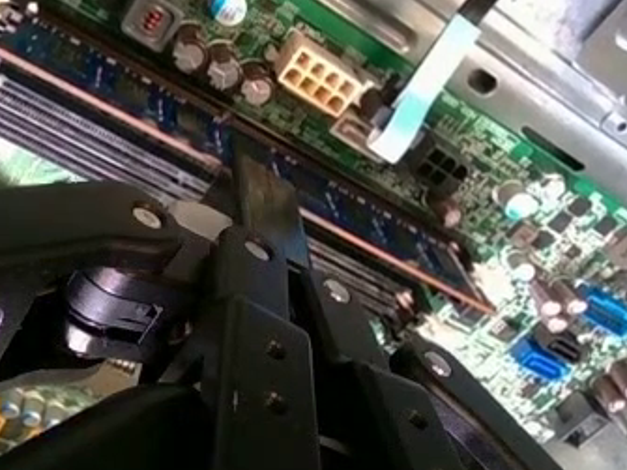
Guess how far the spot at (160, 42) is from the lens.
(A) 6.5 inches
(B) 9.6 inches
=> A
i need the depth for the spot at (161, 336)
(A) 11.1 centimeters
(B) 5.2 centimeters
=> A
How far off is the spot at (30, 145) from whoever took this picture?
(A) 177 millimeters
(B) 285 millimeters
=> A
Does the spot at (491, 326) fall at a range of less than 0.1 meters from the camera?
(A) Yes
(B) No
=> B
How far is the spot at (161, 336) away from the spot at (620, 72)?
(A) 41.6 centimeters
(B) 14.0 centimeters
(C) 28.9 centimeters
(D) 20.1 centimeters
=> B
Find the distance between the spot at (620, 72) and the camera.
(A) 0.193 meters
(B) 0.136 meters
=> A
